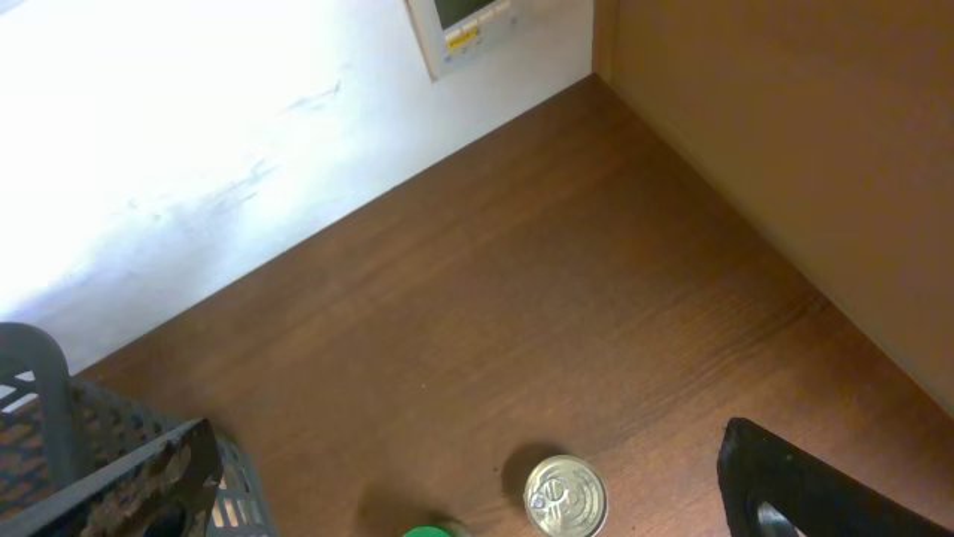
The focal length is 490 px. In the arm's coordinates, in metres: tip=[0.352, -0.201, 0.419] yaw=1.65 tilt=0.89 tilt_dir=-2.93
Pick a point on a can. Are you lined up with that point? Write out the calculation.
Can: at (567, 494)
Spot straight below the gripper: (542, 489)
Gap right in the image ≈ 0.023 m
Gap up in the image ≈ -0.005 m
Image right, in the arm's axes = (cos(yaw), sin(yaw)) = (cos(1.65), sin(1.65)) = (-0.079, 0.997)
Image up, in the arm's axes = (-sin(yaw), cos(yaw)) = (-0.997, -0.079)
Move = gap right · image right + gap up · image up = 0.023 · (-0.079, 0.997) + (-0.005) · (-0.997, -0.079) = (0.003, 0.023) m
New position = tip + move = (0.352, -0.201) + (0.003, 0.023) = (0.355, -0.178) m
Distance to move = √(0.003² + 0.023²) = 0.023 m
Lined up (within 0.02 m)? 0.023 ≥ 0.02, so no
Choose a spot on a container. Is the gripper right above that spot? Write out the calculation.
Container: at (90, 446)
Spot straight below the gripper: (542, 489)
Gap right in the image ≈ -0.271 m
Gap up in the image ≈ 0.018 m
Image right, in the arm's axes = (cos(yaw), sin(yaw)) = (cos(1.65), sin(1.65)) = (-0.079, 0.997)
Image up, in the arm's axes = (-sin(yaw), cos(yaw)) = (-0.997, -0.079)
Move = gap right · image right + gap up · image up = -0.271 · (-0.079, 0.997) + 0.018 · (-0.997, -0.079) = (0.003, -0.272) m
New position = tip + move = (0.352, -0.201) + (0.003, -0.272) = (0.355, -0.473) m
Distance to move = √(0.003² + (-0.272)²) = 0.272 m
Lined up (within 0.02 m)? 0.272 ≥ 0.02, so no
